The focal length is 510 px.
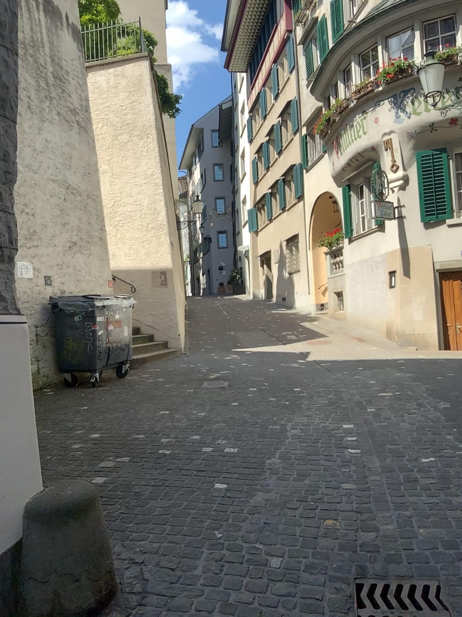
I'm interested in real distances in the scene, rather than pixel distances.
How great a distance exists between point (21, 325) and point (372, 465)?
268cm

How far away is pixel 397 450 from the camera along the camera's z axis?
4.00 m

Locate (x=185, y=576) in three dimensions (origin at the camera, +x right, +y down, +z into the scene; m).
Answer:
(-0.21, 1.23, 2.34)

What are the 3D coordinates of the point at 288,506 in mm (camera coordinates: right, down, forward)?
(340, 1191, 3068)

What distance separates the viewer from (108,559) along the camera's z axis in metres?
2.17

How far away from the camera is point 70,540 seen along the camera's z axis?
6.79ft

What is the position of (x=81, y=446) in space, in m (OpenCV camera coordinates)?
(-1.27, 1.18, 4.34)

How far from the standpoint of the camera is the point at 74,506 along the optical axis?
211 cm

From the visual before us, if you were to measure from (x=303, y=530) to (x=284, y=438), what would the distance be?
5.63ft

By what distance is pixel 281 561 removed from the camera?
245 centimetres

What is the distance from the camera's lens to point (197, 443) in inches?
173

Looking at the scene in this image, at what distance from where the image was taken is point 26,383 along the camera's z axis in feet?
7.14

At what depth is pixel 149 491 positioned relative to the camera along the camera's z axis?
3.34 meters

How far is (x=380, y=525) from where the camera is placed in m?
2.79

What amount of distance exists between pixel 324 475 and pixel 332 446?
2.20 feet
